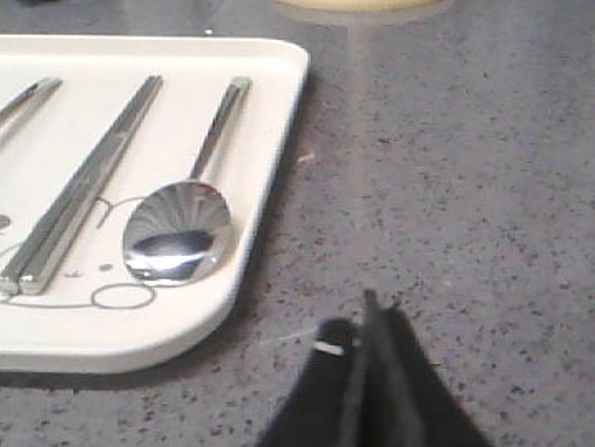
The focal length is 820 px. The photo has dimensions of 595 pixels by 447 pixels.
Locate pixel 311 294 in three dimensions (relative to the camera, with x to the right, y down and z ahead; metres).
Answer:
(0.005, 0.023, 0.272)

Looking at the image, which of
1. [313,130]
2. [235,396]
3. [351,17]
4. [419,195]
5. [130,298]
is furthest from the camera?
[351,17]

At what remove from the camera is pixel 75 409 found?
234 mm

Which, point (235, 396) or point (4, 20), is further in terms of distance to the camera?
point (4, 20)

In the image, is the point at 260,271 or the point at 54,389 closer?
the point at 54,389

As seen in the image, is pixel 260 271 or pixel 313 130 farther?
pixel 313 130

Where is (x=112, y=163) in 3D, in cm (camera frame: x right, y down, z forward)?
(-7.9, -2.6, 35.5)

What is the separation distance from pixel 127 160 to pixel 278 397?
0.166 metres

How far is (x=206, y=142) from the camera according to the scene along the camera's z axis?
0.363 m

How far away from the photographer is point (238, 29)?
0.523 metres

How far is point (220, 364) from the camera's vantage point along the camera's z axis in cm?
24.5

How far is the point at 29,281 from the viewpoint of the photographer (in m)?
0.278

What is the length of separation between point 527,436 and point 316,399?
140 millimetres

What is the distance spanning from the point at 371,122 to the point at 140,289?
15.6 centimetres

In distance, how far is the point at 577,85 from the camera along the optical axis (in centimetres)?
41.5

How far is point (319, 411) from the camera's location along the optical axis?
89mm

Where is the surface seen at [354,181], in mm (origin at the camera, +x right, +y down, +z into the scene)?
(24, -17, 336)

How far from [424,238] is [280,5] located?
0.317 metres

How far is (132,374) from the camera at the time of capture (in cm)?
24.5

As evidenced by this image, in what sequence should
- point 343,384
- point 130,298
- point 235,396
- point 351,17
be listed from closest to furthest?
point 343,384 → point 235,396 → point 130,298 → point 351,17

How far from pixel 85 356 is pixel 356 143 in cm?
17.5

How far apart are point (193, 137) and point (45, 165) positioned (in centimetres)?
6.4

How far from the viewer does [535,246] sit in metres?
0.287
